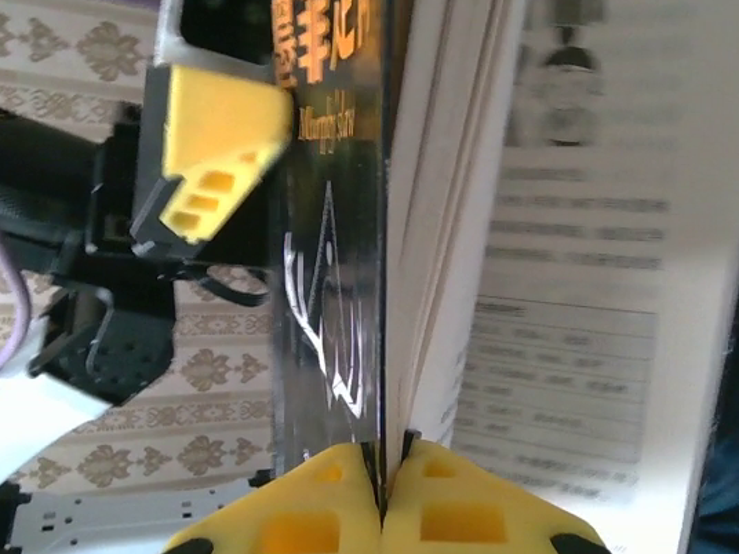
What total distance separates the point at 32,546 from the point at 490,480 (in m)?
0.46

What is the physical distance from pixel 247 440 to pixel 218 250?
2.311 feet

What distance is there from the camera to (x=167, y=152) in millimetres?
149

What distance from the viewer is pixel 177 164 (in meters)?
0.15

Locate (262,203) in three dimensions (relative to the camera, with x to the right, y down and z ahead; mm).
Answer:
(-44, -30, 222)

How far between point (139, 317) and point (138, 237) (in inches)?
4.97

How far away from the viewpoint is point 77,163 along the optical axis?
252 mm

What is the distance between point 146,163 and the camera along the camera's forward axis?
16.4 centimetres

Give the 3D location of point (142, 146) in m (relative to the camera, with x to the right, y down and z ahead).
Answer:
(-0.072, -0.041, 0.170)

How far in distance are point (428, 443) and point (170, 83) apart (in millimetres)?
123

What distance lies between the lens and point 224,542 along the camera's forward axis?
0.06 m

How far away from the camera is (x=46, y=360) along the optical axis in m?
0.30

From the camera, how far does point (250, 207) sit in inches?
8.61

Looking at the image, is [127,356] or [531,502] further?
[127,356]

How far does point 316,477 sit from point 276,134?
0.317ft

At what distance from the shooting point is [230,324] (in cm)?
79.1

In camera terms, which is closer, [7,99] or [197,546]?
[197,546]

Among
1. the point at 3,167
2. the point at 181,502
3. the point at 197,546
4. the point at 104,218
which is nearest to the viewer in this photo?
the point at 197,546

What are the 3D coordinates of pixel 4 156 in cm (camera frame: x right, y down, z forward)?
(-16.2, -5.3, 23.6)

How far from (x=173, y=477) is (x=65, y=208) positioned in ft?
2.20

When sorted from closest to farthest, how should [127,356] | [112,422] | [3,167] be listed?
1. [3,167]
2. [127,356]
3. [112,422]

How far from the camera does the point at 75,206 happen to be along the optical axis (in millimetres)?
251

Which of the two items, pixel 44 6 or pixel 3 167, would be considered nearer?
pixel 3 167
